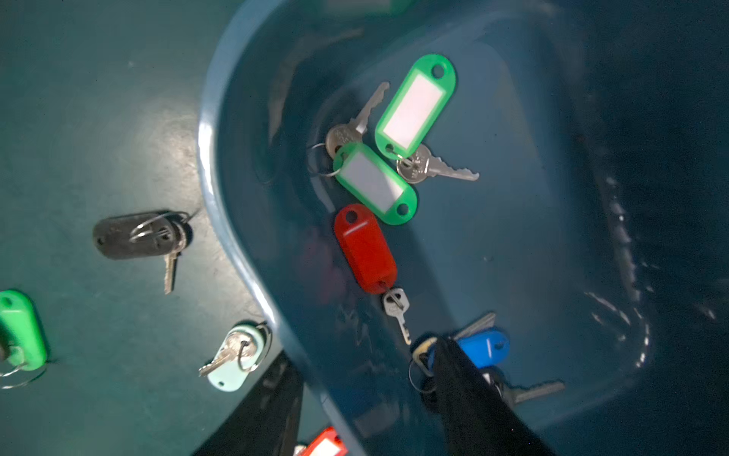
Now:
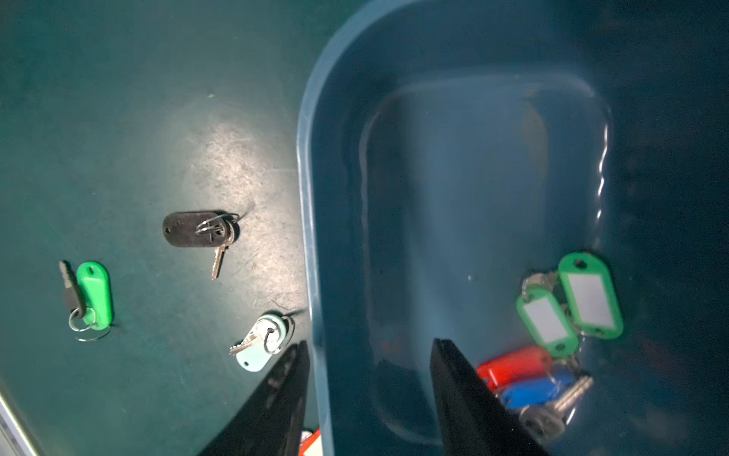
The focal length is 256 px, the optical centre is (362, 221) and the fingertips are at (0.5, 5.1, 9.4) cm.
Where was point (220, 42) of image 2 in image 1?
out of view
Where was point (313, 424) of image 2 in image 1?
[307, 436]
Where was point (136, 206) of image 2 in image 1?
[55, 215]
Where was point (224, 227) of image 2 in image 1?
[171, 230]
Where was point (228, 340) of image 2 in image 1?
[196, 361]
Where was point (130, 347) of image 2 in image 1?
[75, 383]
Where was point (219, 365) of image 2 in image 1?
[189, 390]
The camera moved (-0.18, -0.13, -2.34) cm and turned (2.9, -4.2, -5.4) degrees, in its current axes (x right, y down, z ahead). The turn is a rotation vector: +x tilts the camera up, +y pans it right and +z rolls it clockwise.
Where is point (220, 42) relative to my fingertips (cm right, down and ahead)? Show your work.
In image 1: out of view, so can't triangulate
Estimated depth ≈ 15.2 cm
Right of the camera ≈ -8.5 cm
Down from the camera ≈ -9.9 cm
From the fingertips = (right, down, depth) - fingertips = (-8.5, -9.9, 15.2) - (0.5, 5.1, 9.4) = (-9.0, -15.0, 5.8) cm
Is that point where the fingertips would close? no
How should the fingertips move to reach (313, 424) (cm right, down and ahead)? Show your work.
In image 1: (307, 436)
Lens distortion: small
Corrected for the turn = (307, 436) rotated by (-2.9, 4.2, 5.4) degrees = (303, 450)
Disparity in y = 450 - 424 = 26 px
Pixels from centre = 450 - 221 = 229 px
Depth = (focal length · move down - pixels from centre · move ahead) / disparity = (256 · (-0.13) - 229 · (-2.34)) / 26 = (-33.28 - (-535.86)) / 26 = 502.58 / 26 = 19.3 cm
Right of the camera ≈ -3.7 cm
Down from the camera ≈ 14.4 cm
From the fingertips = (right, down, depth) - fingertips = (-3.7, 14.4, 19.3) - (0.5, 5.1, 9.4) = (-4.2, 9.3, 9.9) cm
Is that point where the fingertips would close? no
